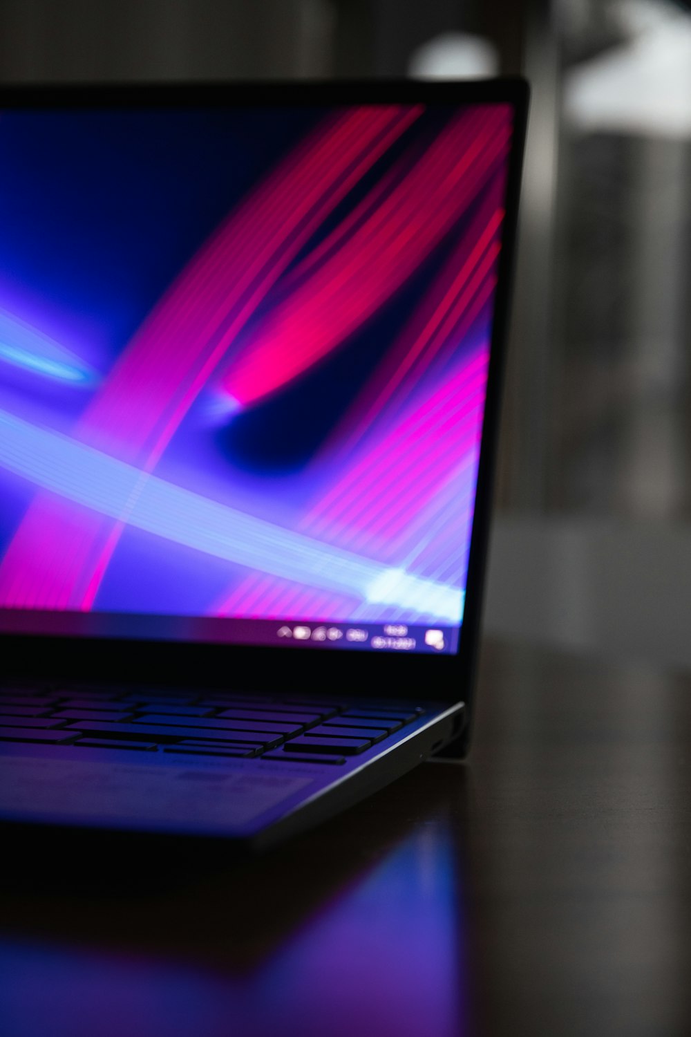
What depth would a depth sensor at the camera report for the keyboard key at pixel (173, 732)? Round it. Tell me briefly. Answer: About 35 cm from the camera.
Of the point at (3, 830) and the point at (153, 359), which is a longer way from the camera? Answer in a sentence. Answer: The point at (153, 359) is deeper.
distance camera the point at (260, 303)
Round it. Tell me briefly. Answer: Close to 43 cm.
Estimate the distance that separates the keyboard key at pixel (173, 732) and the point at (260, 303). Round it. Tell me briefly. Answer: Around 12 cm.
